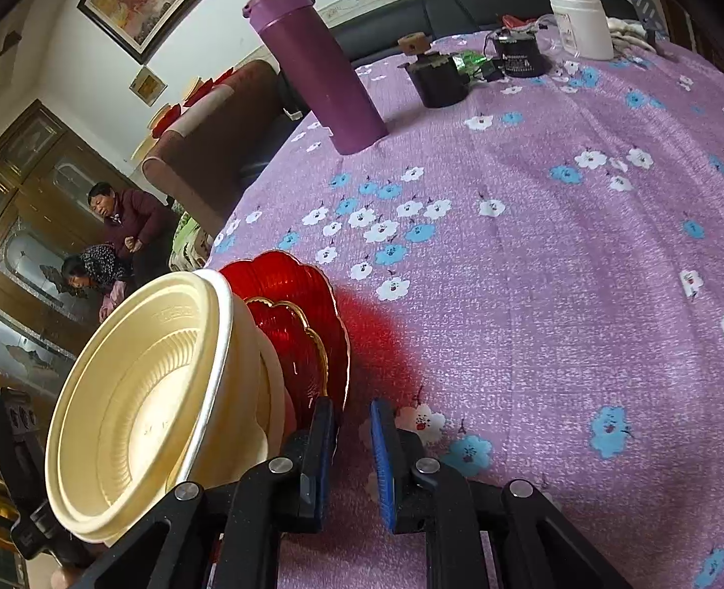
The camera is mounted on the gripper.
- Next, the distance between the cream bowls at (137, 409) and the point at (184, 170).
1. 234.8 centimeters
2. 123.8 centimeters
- 2.
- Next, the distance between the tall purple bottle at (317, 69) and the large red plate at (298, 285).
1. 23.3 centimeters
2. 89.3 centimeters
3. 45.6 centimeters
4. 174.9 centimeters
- 1.
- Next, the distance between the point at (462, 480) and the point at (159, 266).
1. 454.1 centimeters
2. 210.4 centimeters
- 2.
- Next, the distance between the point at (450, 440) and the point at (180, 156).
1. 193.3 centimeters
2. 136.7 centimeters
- 2.
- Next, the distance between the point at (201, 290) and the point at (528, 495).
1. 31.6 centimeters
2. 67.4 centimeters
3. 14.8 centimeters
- 3.
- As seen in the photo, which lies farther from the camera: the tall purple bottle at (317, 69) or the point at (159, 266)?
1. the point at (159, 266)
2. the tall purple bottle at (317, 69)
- 1.
